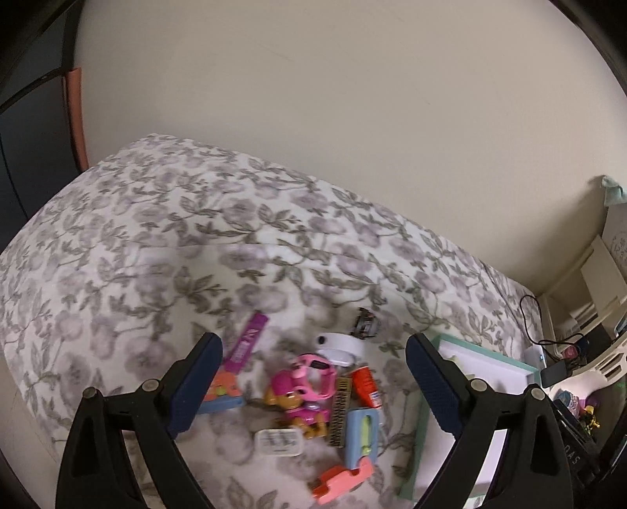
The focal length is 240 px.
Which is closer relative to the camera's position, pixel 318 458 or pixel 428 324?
pixel 318 458

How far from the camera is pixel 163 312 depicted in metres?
0.262

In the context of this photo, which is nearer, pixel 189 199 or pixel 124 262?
pixel 124 262

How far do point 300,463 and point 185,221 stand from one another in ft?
1.280

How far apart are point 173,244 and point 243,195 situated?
0.171m

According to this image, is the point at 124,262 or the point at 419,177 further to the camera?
the point at 419,177

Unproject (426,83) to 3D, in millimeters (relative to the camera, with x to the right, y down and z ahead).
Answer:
(220, -358, 322)

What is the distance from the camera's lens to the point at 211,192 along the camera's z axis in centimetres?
42.5

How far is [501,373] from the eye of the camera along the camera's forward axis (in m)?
0.299

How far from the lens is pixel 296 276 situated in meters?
0.342

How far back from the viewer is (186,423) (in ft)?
0.215

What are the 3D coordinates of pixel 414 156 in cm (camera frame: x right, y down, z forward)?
(21.2, -23.6, 43.3)

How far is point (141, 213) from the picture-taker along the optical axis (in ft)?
1.157

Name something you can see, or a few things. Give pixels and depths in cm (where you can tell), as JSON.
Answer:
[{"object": "dark cabinet", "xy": [23, 156]}, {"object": "white band", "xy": [339, 344]}, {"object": "floral bedspread", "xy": [157, 242], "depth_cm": 32.4}, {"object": "purple strip", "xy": [249, 340], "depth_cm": 26.1}]

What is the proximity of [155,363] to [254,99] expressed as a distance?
56.8 cm

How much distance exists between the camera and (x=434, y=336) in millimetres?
318

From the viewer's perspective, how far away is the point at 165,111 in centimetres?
52.8

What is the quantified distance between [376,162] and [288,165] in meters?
0.210
